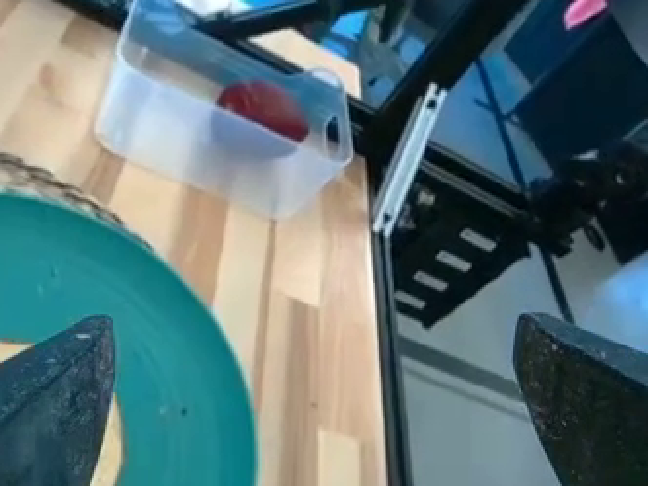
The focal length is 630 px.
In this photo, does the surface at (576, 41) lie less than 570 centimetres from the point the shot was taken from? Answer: yes
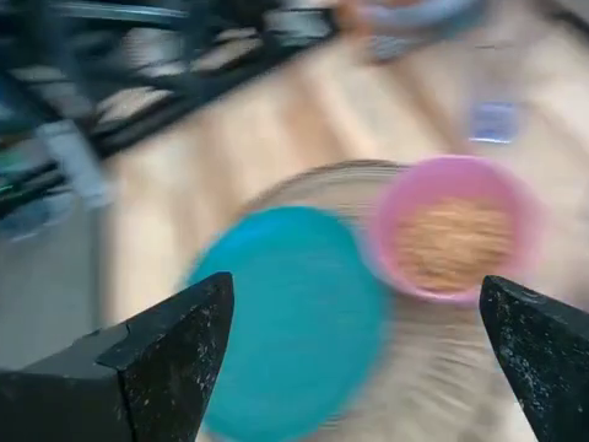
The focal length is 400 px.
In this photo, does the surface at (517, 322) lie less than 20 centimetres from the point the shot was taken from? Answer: yes
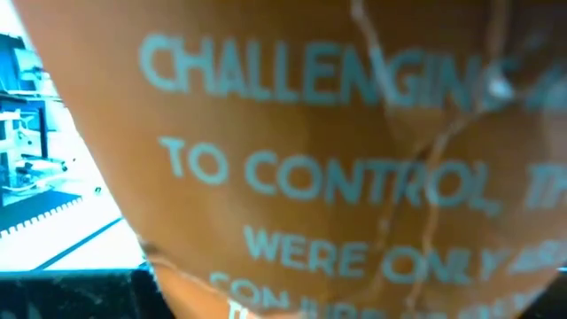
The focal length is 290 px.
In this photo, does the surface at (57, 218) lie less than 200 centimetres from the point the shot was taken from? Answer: no
